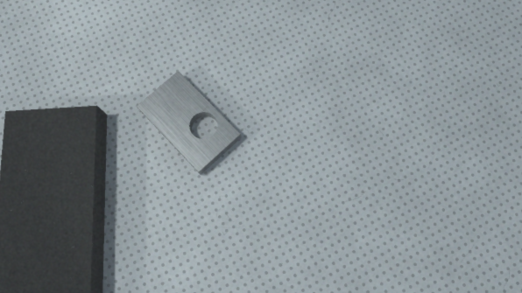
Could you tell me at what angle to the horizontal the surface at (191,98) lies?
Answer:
0 degrees
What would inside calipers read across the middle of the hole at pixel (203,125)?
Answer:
3.2 centimetres
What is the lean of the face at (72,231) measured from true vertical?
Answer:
90 degrees
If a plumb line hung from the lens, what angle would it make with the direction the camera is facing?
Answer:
14 degrees
